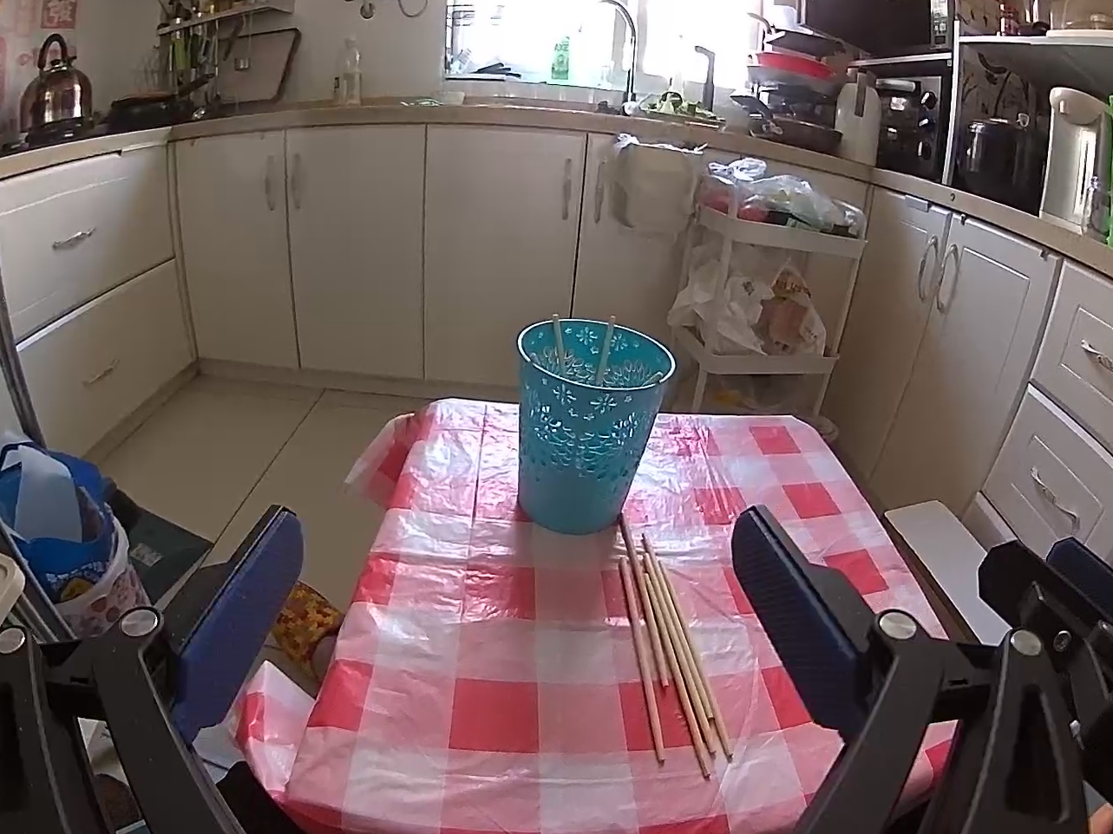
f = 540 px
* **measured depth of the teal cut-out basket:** 15.7 in.
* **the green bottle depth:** 59.5 in.
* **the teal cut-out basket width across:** 4.2 in.
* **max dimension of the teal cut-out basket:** 7.5 in.
